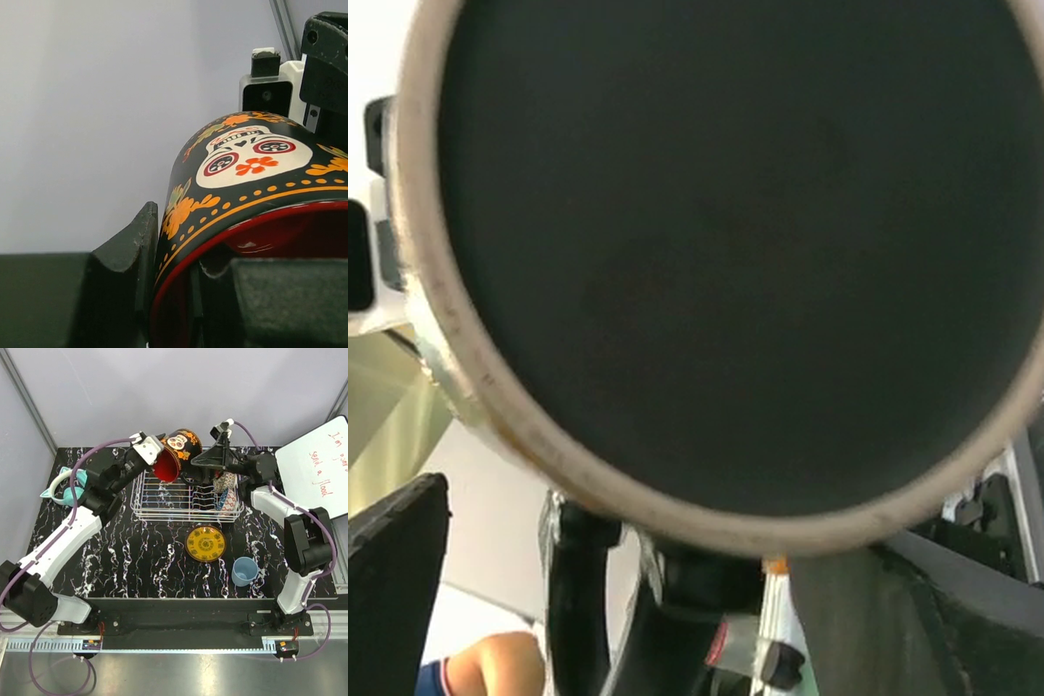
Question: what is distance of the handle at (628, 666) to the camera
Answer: It's roughly 117mm from the lens.

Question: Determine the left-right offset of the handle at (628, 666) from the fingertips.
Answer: Should be 4mm right.

